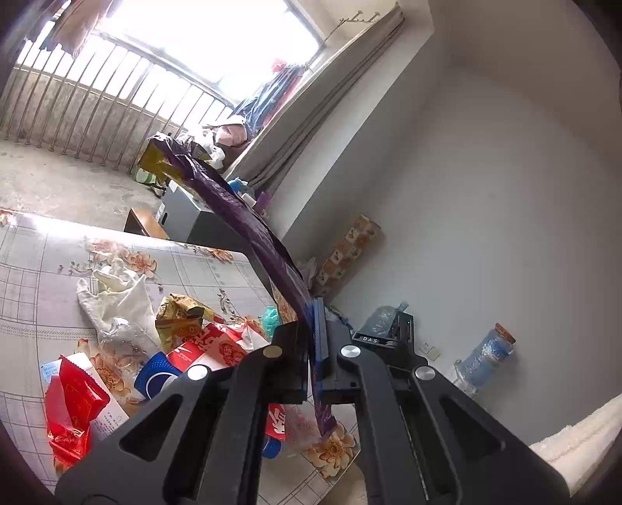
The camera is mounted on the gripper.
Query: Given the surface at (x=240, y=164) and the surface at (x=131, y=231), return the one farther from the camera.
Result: the surface at (x=240, y=164)
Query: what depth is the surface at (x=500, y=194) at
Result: 1.41 m
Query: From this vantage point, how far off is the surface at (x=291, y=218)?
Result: 1.57 m
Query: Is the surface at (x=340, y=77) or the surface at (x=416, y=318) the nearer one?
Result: the surface at (x=340, y=77)
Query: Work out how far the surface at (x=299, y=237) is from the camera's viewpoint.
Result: 1.70 m
